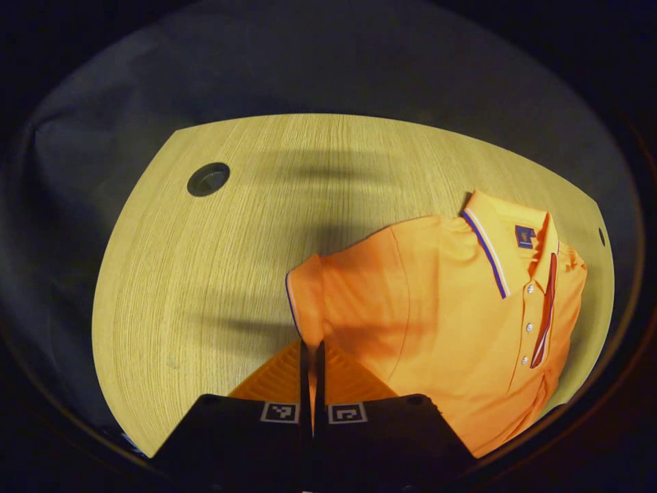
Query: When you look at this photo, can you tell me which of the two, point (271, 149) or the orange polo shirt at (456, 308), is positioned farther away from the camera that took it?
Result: Point (271, 149).
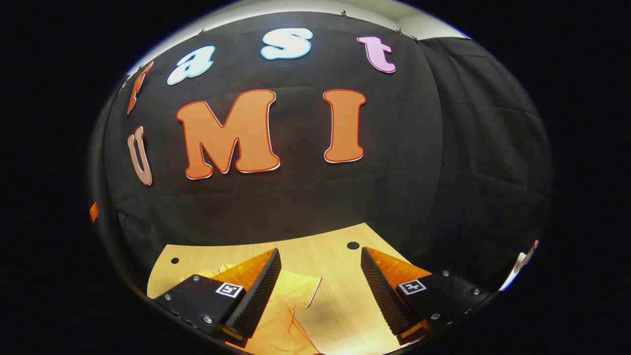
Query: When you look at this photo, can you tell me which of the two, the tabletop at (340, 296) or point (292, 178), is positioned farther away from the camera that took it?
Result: Point (292, 178).
